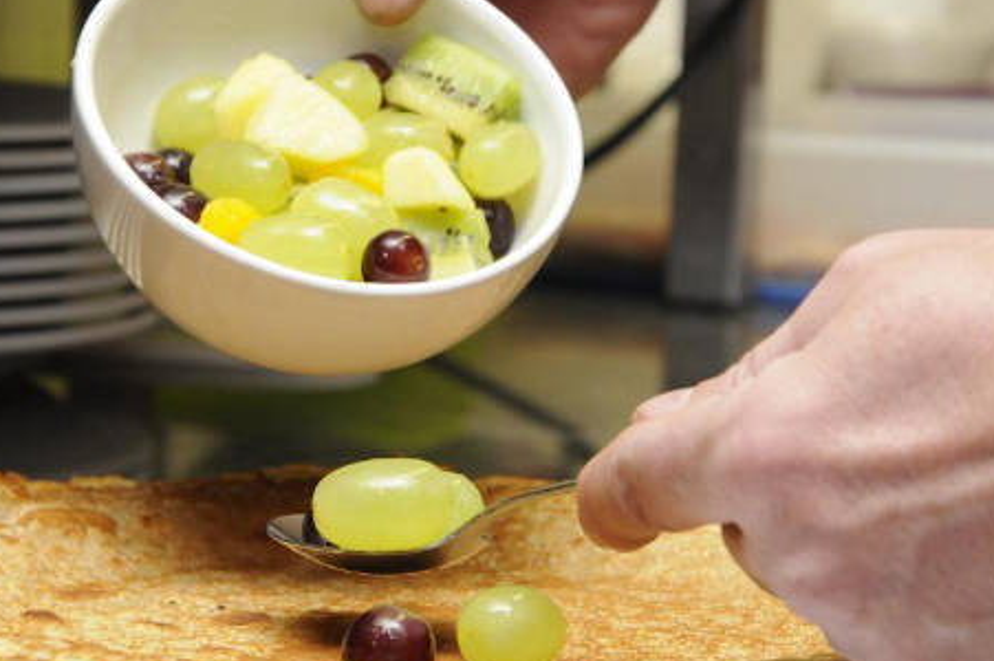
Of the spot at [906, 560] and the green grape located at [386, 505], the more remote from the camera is the green grape located at [386, 505].
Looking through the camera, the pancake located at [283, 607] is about 0.644 m away.
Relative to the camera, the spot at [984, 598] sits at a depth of 0.533 m.
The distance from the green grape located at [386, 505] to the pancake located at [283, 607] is 0.042 m.
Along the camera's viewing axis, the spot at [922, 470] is 0.530 m out.
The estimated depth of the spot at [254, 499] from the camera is 0.711 m.
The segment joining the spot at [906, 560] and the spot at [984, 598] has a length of 0.016 m.
